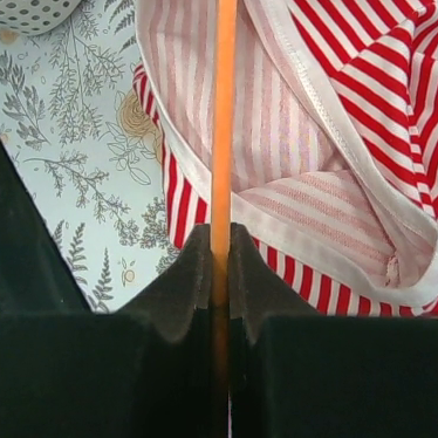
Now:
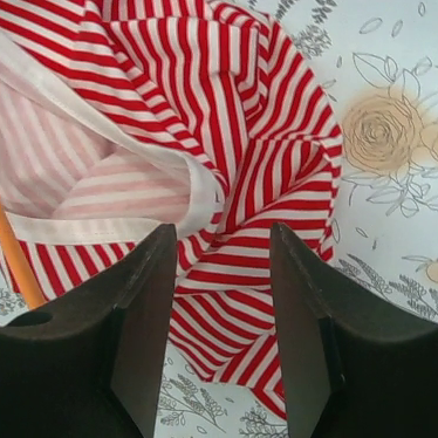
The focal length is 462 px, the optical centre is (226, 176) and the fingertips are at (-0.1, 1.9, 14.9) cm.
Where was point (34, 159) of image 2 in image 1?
[256, 134]
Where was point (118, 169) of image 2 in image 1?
[331, 189]
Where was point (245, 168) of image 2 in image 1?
out of view
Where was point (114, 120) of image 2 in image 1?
[366, 145]
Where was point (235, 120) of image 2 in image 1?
out of view
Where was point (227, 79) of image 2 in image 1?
out of view
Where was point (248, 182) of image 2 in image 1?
out of view
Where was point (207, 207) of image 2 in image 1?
[433, 291]
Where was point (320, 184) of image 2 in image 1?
out of view
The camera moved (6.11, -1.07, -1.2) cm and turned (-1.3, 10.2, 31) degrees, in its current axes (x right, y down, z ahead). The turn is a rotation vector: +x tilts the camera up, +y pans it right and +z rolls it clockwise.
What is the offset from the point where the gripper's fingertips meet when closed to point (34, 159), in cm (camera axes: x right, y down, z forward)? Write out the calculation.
Match in image 1: (256, 134)
Lens distortion: small
With the camera's turn undone = (256, 134) rotated by (1.3, -10.2, -31) degrees = (148, 136)
Shift in x = 148 - 34 = 114 px
Pixels from centre = 148 - 226 = -78 px
Depth = (focal length * move right - pixels from centre * move ahead) / shift = (462 * 6.11 - (-78) * (-1.2)) / 114 = (2822.82 - 93.6) / 114 = 2729.22 / 114 = 23.9 cm
Right of the camera = (x - centre x) * depth / focal length = (34 - 226) * 23.9 / 462 = -9.9 cm
Down from the camera = (y - centre y) * depth / focal length = (159 - 176) * 23.9 / 462 = -0.9 cm
Offset = (right, down, depth) - fingertips = (-9.9, -0.9, 23.9) - (-0.1, 1.9, 14.9) = (-9.8, -2.8, 9.0) cm
Between the fingers? no
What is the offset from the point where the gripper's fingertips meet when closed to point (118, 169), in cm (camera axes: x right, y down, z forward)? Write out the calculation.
Match in image 1: (331, 189)
Lens distortion: small
With the camera's turn undone = (331, 189) rotated by (1.3, -10.2, -31) degrees = (240, 146)
Shift in x = 240 - 118 = 122 px
Pixels from centre = 240 - 226 = 14 px
Depth = (focal length * move right - pixels from centre * move ahead) / shift = (462 * 6.11 - 14 * (-1.2)) / 122 = (2822.82 - (-16.8)) / 122 = 2839.62 / 122 = 23.3 cm
Right of the camera = (x - centre x) * depth / focal length = (118 - 226) * 23.3 / 462 = -5.4 cm
Down from the camera = (y - centre y) * depth / focal length = (169 - 176) * 23.3 / 462 = -0.4 cm
Offset = (right, down, depth) - fingertips = (-5.4, -0.4, 23.3) - (-0.1, 1.9, 14.9) = (-5.3, -2.3, 8.4) cm
Between the fingers? no
